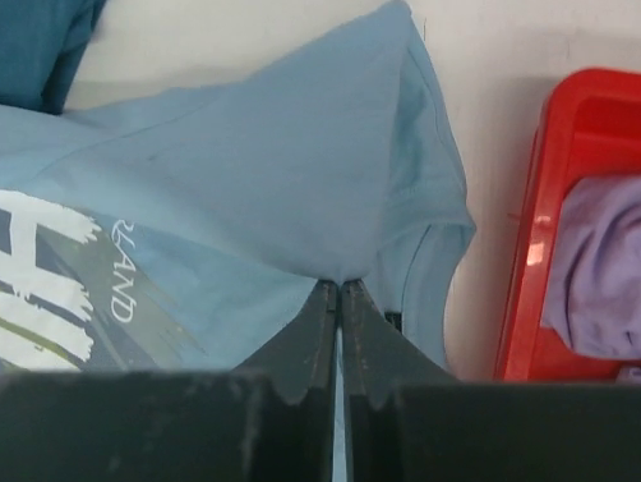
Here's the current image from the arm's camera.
[request] Find out if the surface at (425, 105) is farther than 21 centimetres from the camera
[reply] yes
[request] How much is the distance from the surface at (490, 41) to the surface at (559, 109)? No need to be exact.
[reply] Around 10 centimetres.
[request] Assess if the surface at (559, 109) is at a larger distance from the camera than the surface at (529, 109).
[reply] no
[request] Depth reading at the surface at (448, 330)? No need to be exact.
[reply] I'd say 32 centimetres.
[request] Along the viewing direction, how far away is the surface at (625, 197)? No need to be exact.
[reply] Roughly 28 centimetres.
